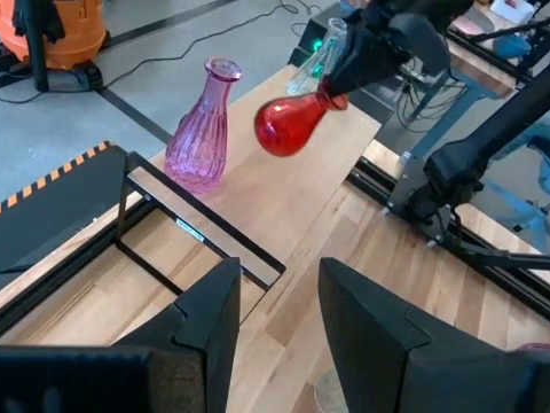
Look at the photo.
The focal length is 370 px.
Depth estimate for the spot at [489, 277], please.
Around 74.1 cm.
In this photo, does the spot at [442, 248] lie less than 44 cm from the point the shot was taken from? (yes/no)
no
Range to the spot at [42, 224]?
It's roughly 131.5 cm from the lens.
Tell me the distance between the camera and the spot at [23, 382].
That's 3.3 cm.
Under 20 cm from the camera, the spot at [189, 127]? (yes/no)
no
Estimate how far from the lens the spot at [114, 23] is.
228.0 cm or so.
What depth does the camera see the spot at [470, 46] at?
The camera is 157.3 cm from the spot at [470, 46].
